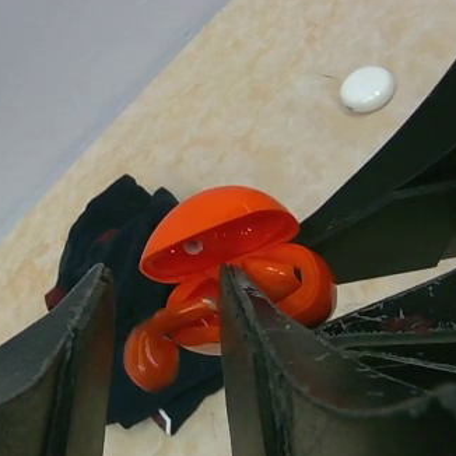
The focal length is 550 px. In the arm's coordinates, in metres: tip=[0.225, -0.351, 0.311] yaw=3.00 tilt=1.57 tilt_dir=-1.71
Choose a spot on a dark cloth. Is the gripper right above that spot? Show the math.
Dark cloth: pixel (119, 220)
Where the gripper would land: (193, 299)
Offset right in the image ≈ -0.195 m
Offset up in the image ≈ 0.251 m
Image right, in the arm's axes = (cos(yaw), sin(yaw)) = (cos(3.00), sin(3.00)) = (-0.990, 0.141)
Image up, in the arm's axes = (-sin(yaw), cos(yaw)) = (-0.141, -0.990)
Move = offset right * image right + offset up * image up = -0.195 * (-0.990, 0.141) + 0.251 * (-0.141, -0.990) = (0.158, -0.276) m
Goal = tip + move = (0.225, -0.351) + (0.158, -0.276) = (0.383, -0.627) m
Length of the move = sqrt(0.158^2 + (-0.276)^2) = 0.318 m
Lined up (within 0.02 m)? 0.318 >= 0.02, so no
